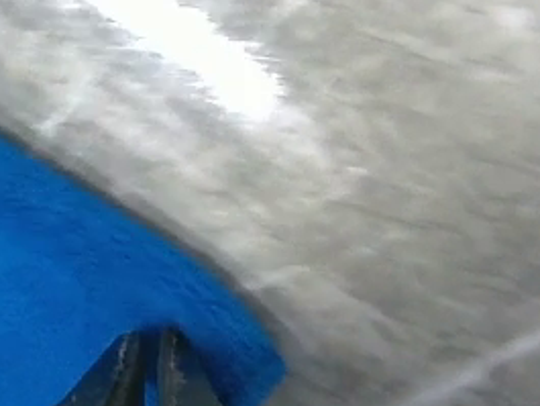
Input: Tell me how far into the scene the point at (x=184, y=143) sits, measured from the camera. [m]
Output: 0.135m
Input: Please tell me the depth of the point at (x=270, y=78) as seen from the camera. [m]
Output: 0.126m
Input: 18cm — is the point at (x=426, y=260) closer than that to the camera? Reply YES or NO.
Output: YES
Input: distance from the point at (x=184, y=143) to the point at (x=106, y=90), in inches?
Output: 0.7in
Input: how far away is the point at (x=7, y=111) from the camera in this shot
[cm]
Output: 14.6cm
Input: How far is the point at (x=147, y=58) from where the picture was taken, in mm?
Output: 132mm
